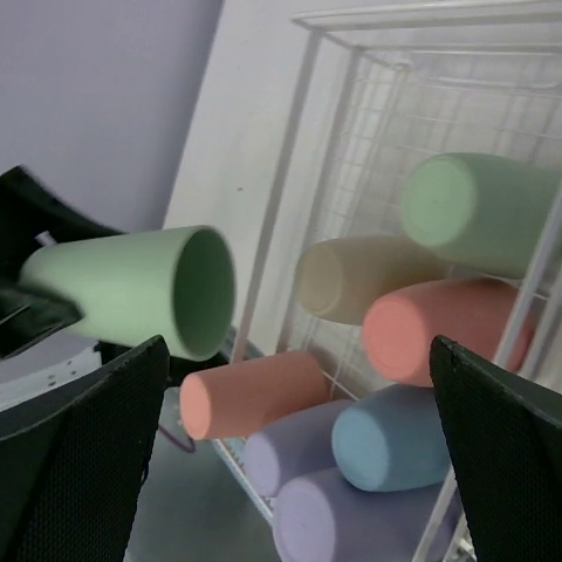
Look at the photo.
**Question:** If a zoomed-in crop is centered on the beige cup located at (343,274) and I want it on the green cup located at (143,286) instead, which way do I slide the crop, left or right?
**Answer:** Left

**Question:** Which of the green cup located at (143,286) or the beige cup located at (343,274) would come nearer the other if slid leftward in the camera's view?
**Answer:** The beige cup

**Question:** Which way, right or left, should you tell someone standing behind the camera and facing the same way to turn so the dish rack located at (543,82) is straight ahead?
**Answer:** Right

